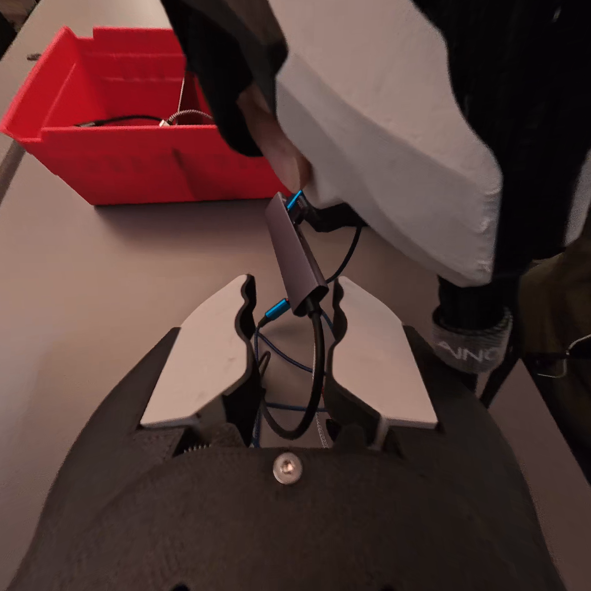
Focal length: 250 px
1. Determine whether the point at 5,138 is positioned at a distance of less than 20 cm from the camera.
No.
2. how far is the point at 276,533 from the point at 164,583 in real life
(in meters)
0.017 m.
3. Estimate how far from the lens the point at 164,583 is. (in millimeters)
37 mm.
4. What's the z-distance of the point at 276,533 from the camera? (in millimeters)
42 mm.
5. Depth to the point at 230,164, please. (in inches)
11.1 in.
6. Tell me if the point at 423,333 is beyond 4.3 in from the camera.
Yes.
